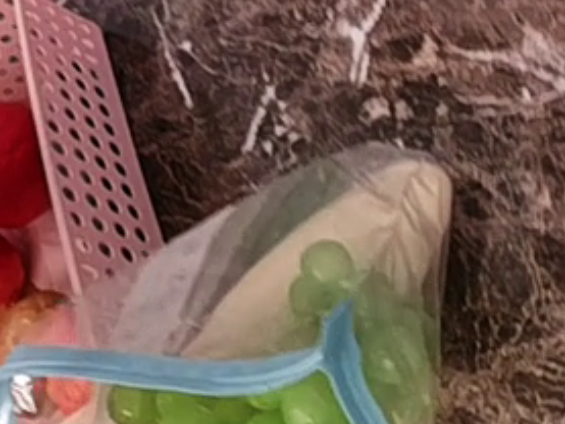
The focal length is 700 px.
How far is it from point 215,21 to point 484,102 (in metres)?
0.181

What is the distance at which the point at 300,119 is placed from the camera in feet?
1.159

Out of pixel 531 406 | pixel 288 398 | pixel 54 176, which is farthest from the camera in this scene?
pixel 54 176

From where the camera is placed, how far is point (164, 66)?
0.423m

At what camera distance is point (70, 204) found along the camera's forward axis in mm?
335

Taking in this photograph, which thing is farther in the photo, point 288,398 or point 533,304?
point 533,304

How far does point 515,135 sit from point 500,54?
0.127ft

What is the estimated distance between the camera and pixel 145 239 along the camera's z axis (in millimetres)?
378

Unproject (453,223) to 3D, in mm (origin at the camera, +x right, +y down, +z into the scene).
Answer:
(73, 5, 294)

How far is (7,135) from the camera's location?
1.327 feet

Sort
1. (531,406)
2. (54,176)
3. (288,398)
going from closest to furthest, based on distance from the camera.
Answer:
(288,398) → (531,406) → (54,176)

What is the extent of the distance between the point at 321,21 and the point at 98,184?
5.76 inches

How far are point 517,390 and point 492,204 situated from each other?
78mm

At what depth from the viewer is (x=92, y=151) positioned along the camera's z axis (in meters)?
0.377

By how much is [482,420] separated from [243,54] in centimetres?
23.3

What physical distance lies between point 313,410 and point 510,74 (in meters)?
0.178

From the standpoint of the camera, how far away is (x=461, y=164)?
0.297 metres

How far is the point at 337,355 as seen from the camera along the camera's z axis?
0.142 metres

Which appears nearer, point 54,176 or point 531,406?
point 531,406

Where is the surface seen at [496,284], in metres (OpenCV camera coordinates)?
(0.088, 0.030, 0.279)

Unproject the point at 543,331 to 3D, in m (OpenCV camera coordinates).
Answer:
(0.104, 0.048, 0.263)

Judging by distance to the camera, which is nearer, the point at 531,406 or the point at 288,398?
the point at 288,398

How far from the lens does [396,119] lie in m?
0.321
